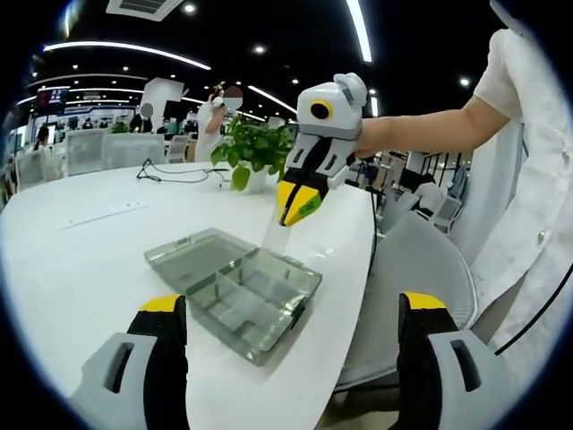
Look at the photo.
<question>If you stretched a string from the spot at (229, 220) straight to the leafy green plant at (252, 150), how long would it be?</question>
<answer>About 312mm</answer>
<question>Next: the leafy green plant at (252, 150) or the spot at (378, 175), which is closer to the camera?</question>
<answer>The leafy green plant at (252, 150)</answer>
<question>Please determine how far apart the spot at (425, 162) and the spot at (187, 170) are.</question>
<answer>About 5840mm</answer>
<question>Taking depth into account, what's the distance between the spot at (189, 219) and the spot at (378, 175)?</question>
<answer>About 4655mm</answer>
